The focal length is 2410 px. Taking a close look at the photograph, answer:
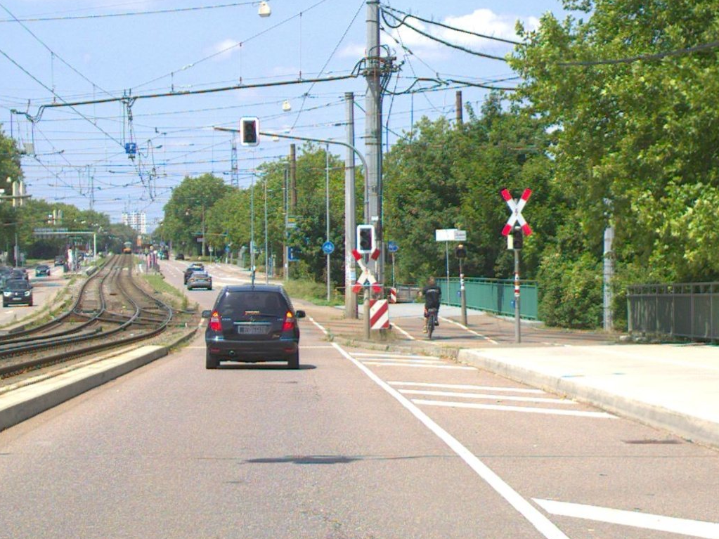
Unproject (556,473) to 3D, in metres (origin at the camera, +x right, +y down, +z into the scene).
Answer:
(1.47, 1.51, 18.01)

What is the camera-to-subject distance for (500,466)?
61.2ft

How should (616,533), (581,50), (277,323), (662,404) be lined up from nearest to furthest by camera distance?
(616,533)
(662,404)
(277,323)
(581,50)

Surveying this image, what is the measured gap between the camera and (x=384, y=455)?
19.9 meters

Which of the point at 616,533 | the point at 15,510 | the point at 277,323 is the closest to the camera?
the point at 616,533

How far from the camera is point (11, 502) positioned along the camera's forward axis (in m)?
15.4

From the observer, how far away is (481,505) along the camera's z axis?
15.4 meters

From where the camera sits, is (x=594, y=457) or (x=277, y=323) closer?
(x=594, y=457)

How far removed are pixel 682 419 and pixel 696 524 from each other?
393 inches

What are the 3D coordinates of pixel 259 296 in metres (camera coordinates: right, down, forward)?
(-1.85, 0.49, 44.37)

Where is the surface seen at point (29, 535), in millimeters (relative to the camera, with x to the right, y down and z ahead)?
(-1846, 1478, 13416)

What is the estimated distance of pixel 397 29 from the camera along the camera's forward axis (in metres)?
68.7

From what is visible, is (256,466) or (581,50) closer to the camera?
(256,466)

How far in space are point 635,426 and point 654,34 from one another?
2749 centimetres

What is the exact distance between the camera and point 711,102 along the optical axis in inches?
1806

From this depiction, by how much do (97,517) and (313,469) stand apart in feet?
13.1

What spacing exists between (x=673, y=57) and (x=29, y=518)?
3454 cm

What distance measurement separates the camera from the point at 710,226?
43873mm

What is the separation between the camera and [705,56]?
152 ft

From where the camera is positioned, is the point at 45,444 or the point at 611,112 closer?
the point at 45,444

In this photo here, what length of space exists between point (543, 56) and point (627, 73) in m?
1.86

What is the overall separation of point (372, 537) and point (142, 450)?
6.84 m

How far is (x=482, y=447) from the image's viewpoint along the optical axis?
2079 centimetres
